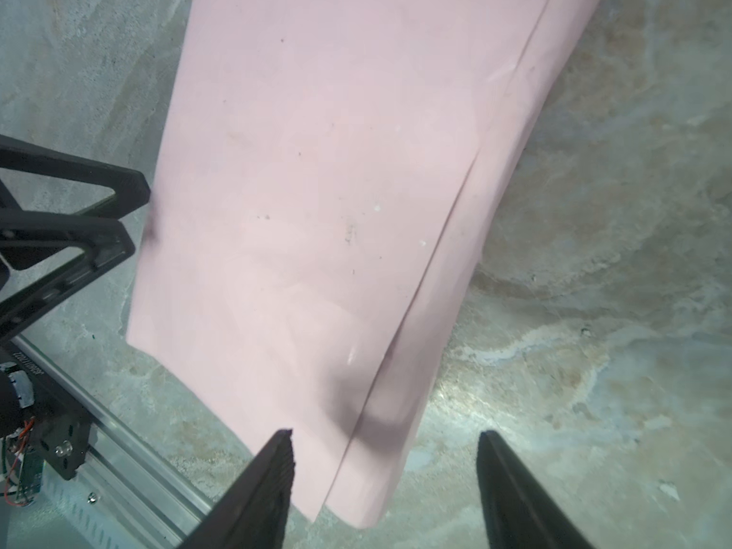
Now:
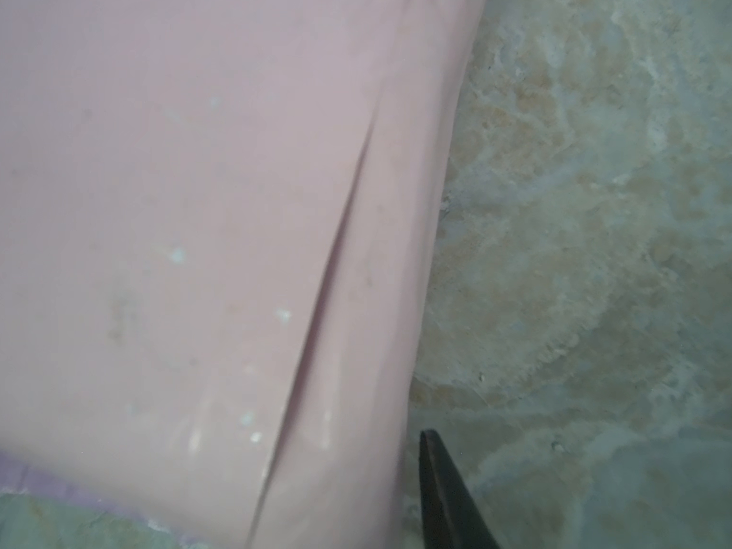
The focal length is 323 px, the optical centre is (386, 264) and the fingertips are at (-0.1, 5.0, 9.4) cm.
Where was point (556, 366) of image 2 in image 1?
[596, 275]
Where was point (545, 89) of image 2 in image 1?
[636, 30]
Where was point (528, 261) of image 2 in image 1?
[588, 192]
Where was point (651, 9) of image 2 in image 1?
out of view
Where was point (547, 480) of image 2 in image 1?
[573, 353]
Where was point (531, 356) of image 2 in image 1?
[576, 266]
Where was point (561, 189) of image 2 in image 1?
[632, 130]
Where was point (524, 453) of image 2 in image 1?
[558, 332]
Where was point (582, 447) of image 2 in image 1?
[605, 335]
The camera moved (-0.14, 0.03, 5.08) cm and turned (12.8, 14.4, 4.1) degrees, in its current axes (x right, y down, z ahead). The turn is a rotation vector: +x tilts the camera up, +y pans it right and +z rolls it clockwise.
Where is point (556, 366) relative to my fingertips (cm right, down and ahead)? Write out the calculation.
In image 1: (596, 275)
Lens distortion: small
With the camera's turn undone = (596, 275) rotated by (-12.8, -14.4, -4.1) degrees = (501, 332)
Disparity in x = 501 − 556 = -55 px
Pixels from centre = 501 − 386 = 115 px
Depth = (focal length × move right − pixels from centre × move ahead) ÷ disparity = (323 × (-0.14) − 115 × 5.08) ÷ (-55) = (-45.22 − 584.2) ÷ (-55) = -629.42 ÷ (-55) = 11.4 cm
Right of the camera ≈ 6.1 cm
Down from the camera ≈ 3.4 cm
Offset = (right, down, depth) − fingertips = (6.1, 3.4, 11.4) − (-0.1, 5.0, 9.4) = (6.2, -1.6, 2.0) cm
Would the fingertips close on that exact spot? no
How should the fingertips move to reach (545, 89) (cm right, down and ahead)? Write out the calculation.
In image 1: (636, 30)
Lens distortion: small
With the camera's turn undone = (636, 30) rotated by (-12.8, -14.4, -4.1) degrees = (496, 137)
Disparity in x = 496 − 545 = -49 px
Pixels from centre = 496 − 386 = 110 px
Depth = (focal length × move right − pixels from centre × move ahead) ÷ disparity = (323 × (-0.14) − 110 × 5.08) ÷ (-49) = (-45.22 − 558.8) ÷ (-49) = -604.02 ÷ (-49) = 12.3 cm
Right of the camera ≈ 6.1 cm
Down from the camera ≈ -6.3 cm
Offset = (right, down, depth) − fingertips = (6.1, -6.3, 12.3) − (-0.1, 5.0, 9.4) = (6.2, -11.3, 2.9) cm
Would the fingertips close on that exact spot? no
